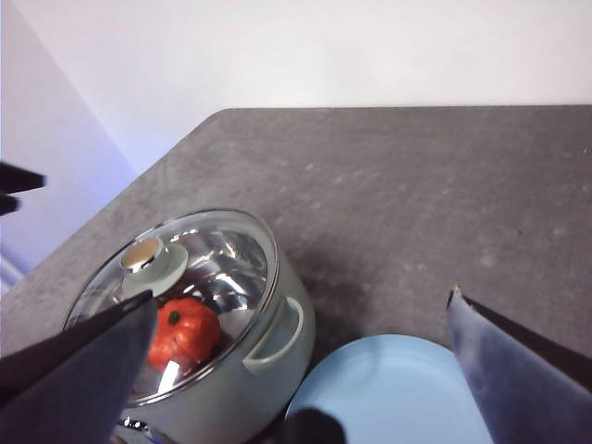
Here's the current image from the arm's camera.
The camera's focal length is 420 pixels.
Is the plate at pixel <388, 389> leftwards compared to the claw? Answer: no
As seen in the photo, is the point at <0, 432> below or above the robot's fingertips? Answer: below
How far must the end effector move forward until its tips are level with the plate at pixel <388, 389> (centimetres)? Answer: 20.7
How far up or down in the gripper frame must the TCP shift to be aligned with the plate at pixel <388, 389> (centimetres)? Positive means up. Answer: -23.0
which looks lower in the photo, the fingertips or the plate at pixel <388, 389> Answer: the plate at pixel <388, 389>
